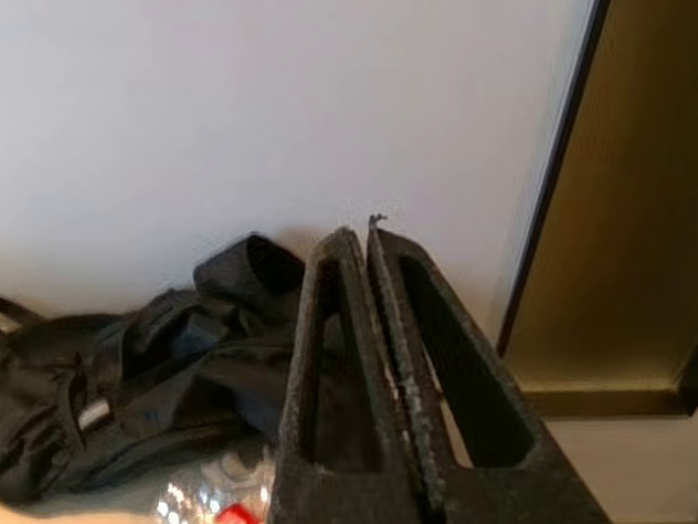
[request] Find the real distance, not the image one, between the spot at (21, 387) and the spot at (448, 503). In mm, please. Reply in plain English.
[reply] Roughly 692 mm.
[request] Depth order question: does the spot at (21, 387) come after the spot at (529, 243) going away from the camera? (Y/N)
[reply] N
[request] how far away is the spot at (451, 98) from the spot at (107, 432)
In mm, please. Reply in plain English.
[reply] 441 mm
[request] Camera-to-spot at (451, 98) range? In mm, please. Reply in plain English.
[reply] It's 665 mm away.
[request] What is the distance between the camera and the spot at (107, 432)? In mm, please. Reply in plain English.
[reply] The camera is 642 mm from the spot at (107, 432).
[request] The spot at (529, 243) from the spot at (33, 458), distance? In mm, please. Reply in plain English.
[reply] The distance is about 558 mm.
